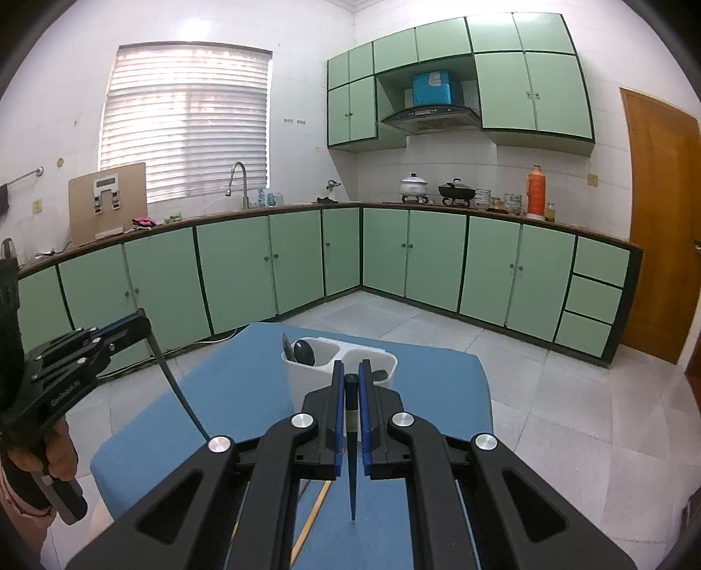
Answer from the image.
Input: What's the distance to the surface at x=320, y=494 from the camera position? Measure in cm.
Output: About 26.9 centimeters.
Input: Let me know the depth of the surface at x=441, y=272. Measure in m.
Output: About 1.860 meters.
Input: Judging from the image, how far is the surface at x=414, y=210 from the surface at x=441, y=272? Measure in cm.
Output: About 49.5 centimeters.
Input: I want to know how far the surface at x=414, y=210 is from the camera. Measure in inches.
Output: About 73.6 inches.
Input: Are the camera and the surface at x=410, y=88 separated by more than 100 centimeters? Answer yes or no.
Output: Yes.
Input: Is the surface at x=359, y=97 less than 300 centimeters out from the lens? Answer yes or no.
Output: Yes.
